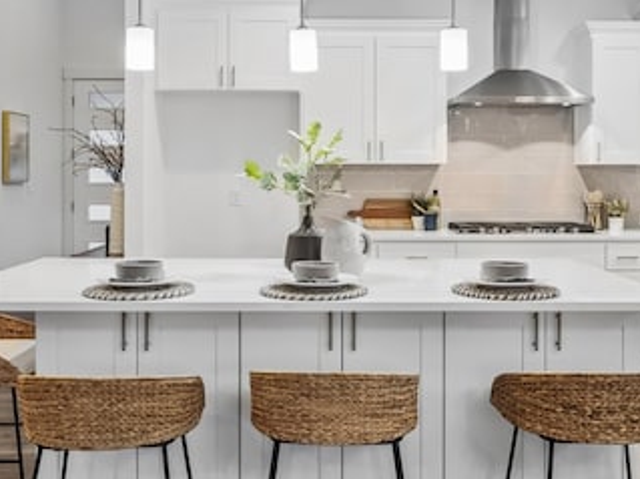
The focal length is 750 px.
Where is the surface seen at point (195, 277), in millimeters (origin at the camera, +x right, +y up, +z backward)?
(-466, -140, -2834)

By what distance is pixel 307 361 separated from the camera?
8.53ft

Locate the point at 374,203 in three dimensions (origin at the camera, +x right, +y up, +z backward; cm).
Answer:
(38, 26, -522)

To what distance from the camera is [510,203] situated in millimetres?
5264

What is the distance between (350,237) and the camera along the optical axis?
2.72m

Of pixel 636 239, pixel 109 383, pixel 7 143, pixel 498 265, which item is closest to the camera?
pixel 109 383

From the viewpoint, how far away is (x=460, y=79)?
521 cm

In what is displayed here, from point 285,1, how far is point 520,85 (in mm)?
1616

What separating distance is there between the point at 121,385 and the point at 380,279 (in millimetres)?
1036

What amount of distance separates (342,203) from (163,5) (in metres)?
1.79

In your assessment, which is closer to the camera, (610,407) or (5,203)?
(610,407)

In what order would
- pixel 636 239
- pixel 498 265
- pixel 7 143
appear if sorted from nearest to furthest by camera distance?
pixel 498 265, pixel 636 239, pixel 7 143

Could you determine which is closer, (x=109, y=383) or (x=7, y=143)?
(x=109, y=383)

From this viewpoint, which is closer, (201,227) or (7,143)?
(201,227)

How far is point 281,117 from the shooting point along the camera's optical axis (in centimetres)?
524

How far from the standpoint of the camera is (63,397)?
2.15 metres

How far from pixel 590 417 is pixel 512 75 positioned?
3174 mm

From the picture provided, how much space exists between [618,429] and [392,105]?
311 centimetres

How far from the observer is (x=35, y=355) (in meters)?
2.76

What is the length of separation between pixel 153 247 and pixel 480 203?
89.2 inches

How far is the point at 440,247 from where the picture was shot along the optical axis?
4.63m

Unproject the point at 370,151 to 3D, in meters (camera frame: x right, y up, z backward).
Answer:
(0.33, 0.59, -4.92)

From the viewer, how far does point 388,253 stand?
464cm
